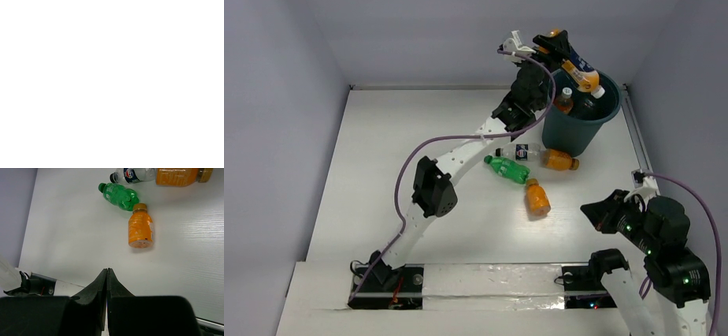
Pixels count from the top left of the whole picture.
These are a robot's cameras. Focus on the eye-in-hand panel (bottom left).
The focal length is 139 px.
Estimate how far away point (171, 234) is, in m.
0.354
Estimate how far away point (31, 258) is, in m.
0.710
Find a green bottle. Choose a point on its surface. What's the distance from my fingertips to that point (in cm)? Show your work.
Where the fingertips would meet: pixel (107, 271), depth: about 14.9 cm
Green bottle: pixel (119, 196), depth: about 39.4 cm
Forward = object depth - fingertip depth = 39.4 - 14.9 = 24.5 cm
Right of the fingertips: about 2.4 cm
Down from the fingertips: about -18.1 cm
Straight-line distance = sqrt(forward^2 + right^2 + down^2) = sqrt(24.5^2 + 2.4^2 + (-18.1)^2) = 30.6 cm
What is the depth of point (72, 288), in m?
0.515
